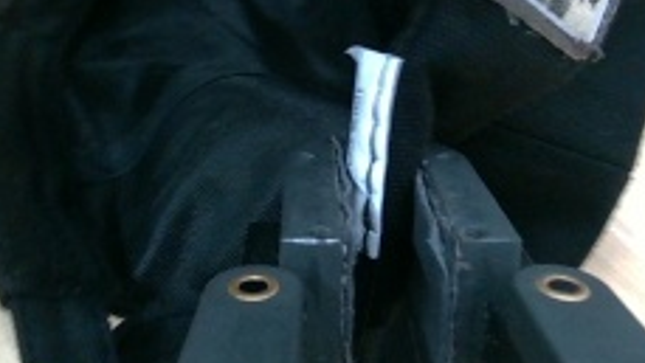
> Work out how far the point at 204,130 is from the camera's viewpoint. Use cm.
12.6
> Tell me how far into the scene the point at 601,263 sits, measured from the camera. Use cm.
16.6
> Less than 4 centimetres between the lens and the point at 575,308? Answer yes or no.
no
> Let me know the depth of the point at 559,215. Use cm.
13.8
